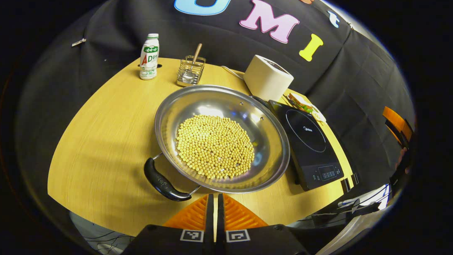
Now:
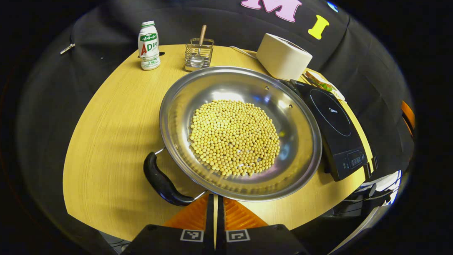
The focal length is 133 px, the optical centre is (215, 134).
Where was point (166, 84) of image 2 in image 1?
[158, 95]
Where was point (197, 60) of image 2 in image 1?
[188, 76]
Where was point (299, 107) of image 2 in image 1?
[270, 119]
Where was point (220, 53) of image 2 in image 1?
[210, 71]
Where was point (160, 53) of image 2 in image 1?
[158, 65]
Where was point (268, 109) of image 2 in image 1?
[243, 122]
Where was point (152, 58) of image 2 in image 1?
[150, 69]
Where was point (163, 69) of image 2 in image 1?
[158, 80]
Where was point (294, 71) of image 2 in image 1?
[275, 92]
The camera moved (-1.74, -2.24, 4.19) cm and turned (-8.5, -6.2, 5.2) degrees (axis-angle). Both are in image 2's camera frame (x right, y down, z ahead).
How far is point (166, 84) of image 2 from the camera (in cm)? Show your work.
In image 1: (158, 95)
Lens distortion: too large to triangulate
Depth by eye ≈ 31.6 cm
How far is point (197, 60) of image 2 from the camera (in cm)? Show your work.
In image 1: (188, 76)
Lens distortion: too large to triangulate
Depth by eye ≈ 33.6 cm
